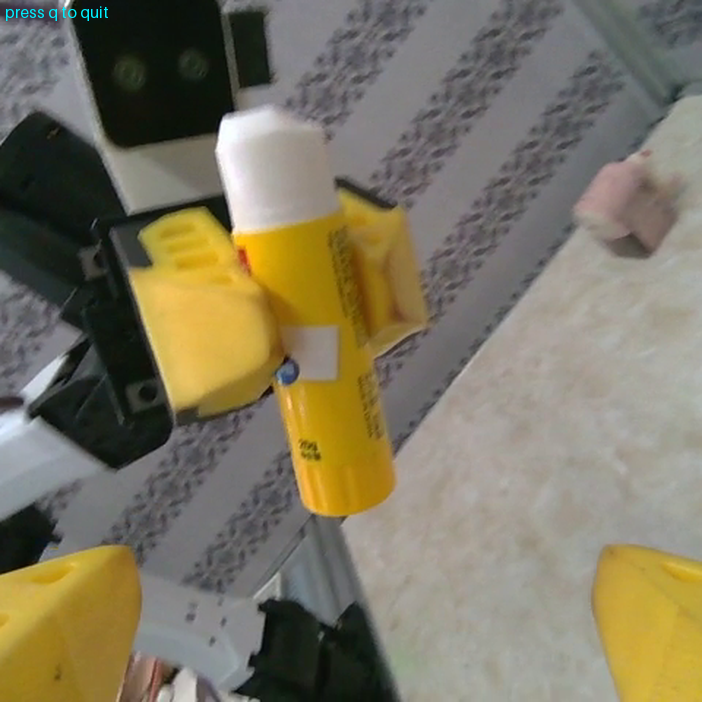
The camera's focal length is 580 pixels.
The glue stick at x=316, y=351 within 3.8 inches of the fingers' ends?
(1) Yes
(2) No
1
